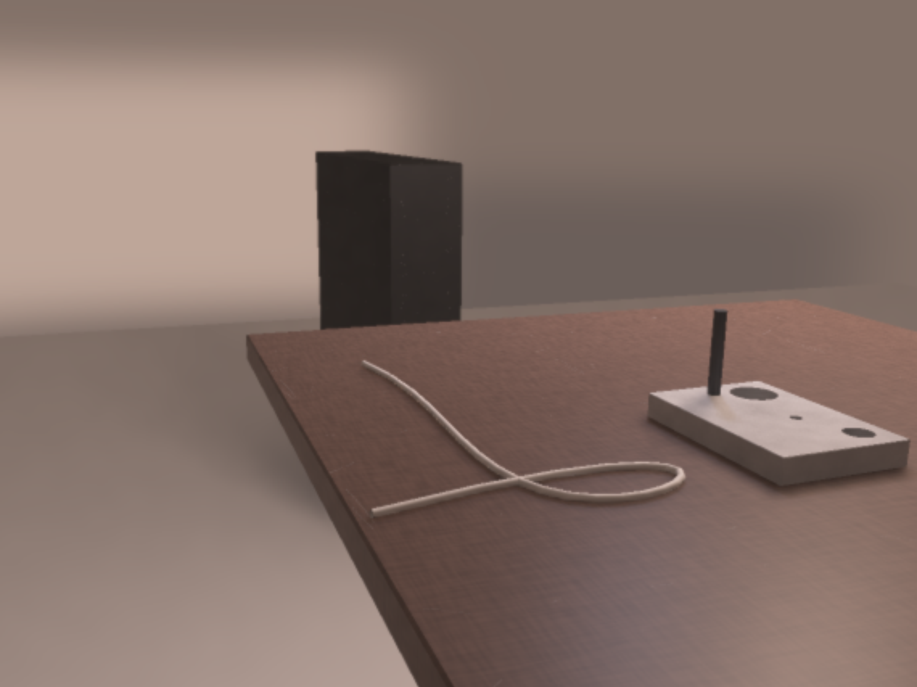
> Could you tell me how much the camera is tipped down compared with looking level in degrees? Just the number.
13
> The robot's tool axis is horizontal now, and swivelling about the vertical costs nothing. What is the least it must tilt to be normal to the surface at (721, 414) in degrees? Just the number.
90
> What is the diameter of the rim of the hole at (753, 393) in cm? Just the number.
4
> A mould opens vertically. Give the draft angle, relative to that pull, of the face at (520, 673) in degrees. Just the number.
90
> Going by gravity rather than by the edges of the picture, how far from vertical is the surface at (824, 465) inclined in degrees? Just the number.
0
